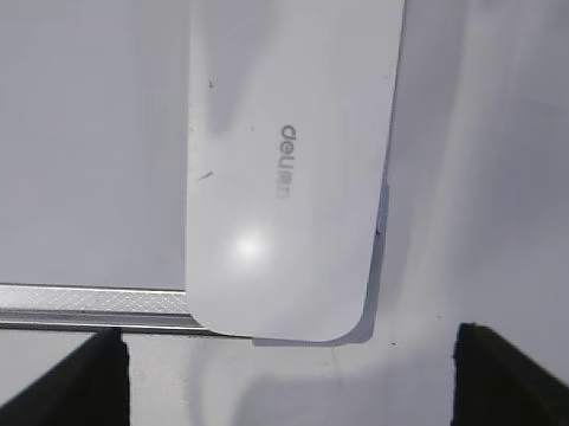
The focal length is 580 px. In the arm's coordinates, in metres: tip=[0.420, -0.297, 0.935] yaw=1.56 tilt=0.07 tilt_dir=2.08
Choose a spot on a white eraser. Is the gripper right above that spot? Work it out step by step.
White eraser: at (288, 157)
Going straight down, the gripper lands at: (272, 233)
Offset right in the image: about 0.005 m
Offset up in the image: about 0.025 m
Image right, in the arm's axes = (cos(yaw), sin(yaw)) = (cos(1.56), sin(1.56)) = (0.011, 1.000)
Image up, in the arm's axes = (-sin(yaw), cos(yaw)) = (-1.000, 0.011)
Move = offset right * image right + offset up * image up = 0.005 * (0.011, 1.000) + 0.025 * (-1.000, 0.011) = (-0.025, 0.005) m
New position = tip + move = (0.420, -0.297) + (-0.025, 0.005) = (0.395, -0.292) m
Length of the move = sqrt((-0.025)^2 + 0.005^2) = 0.025 m
Lined up (within 0.02 m)? 0.025 >= 0.02, so no
